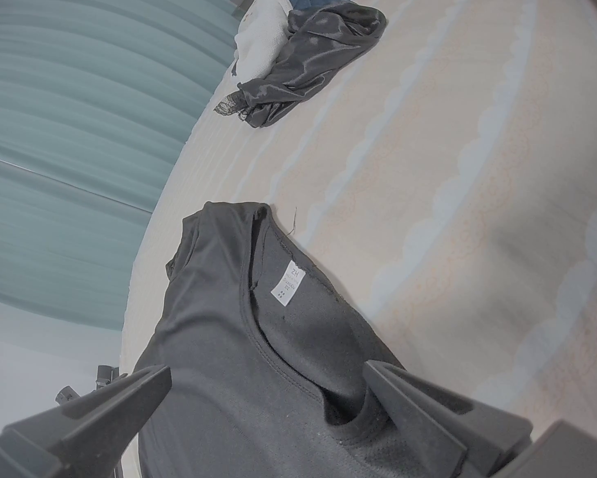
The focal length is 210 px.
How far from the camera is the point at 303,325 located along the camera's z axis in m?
0.139

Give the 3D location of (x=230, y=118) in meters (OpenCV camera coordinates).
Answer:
(-0.154, -0.294, 0.464)

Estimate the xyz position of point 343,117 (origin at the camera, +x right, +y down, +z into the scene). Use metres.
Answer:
(0.044, -0.113, 0.187)

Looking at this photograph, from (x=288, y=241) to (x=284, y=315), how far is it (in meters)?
0.061

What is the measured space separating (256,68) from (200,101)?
1317 millimetres

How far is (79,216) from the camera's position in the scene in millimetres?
1105

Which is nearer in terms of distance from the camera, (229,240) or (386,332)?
(386,332)

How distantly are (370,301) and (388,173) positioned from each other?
8.3 centimetres

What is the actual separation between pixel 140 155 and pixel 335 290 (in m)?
1.639

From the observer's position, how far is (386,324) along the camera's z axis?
0.107m

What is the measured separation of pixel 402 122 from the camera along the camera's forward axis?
0.465ft

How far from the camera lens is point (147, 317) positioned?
0.462m

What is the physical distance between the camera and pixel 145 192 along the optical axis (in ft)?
4.327

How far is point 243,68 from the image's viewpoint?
0.267 metres

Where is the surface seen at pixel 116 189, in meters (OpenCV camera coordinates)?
(-1.303, -0.403, 1.191)

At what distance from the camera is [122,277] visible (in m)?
1.553

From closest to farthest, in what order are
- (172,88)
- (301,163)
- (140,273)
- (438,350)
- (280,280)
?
(438,350)
(280,280)
(301,163)
(140,273)
(172,88)

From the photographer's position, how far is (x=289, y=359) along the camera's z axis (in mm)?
135

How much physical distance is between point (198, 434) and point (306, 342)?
0.637 ft

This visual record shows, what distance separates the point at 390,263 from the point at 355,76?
0.195m

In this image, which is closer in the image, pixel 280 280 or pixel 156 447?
pixel 280 280

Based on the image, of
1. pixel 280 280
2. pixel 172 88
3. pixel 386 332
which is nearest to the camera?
pixel 386 332

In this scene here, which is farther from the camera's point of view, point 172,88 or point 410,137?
point 172,88
